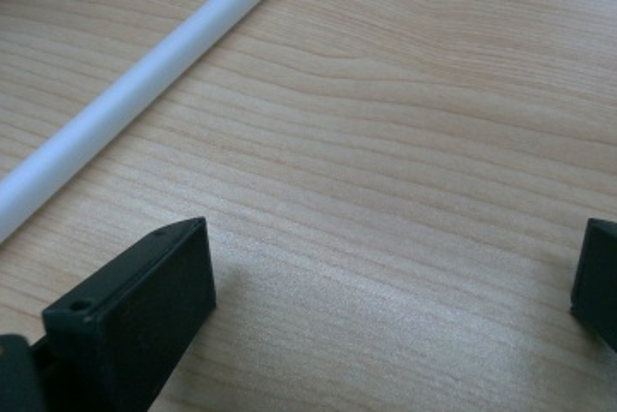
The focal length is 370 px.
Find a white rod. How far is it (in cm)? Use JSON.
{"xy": [45, 170], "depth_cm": 10.9}
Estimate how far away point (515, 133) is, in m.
0.124
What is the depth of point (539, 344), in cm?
9.5
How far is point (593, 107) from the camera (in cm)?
12.8
